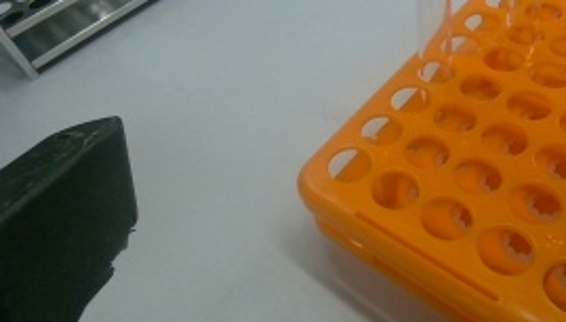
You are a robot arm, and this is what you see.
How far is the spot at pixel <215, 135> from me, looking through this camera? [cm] 28.8
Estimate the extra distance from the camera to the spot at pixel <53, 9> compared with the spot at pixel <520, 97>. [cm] 17.3
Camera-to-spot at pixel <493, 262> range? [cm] 15.0
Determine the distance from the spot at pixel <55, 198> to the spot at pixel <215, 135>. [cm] 22.0
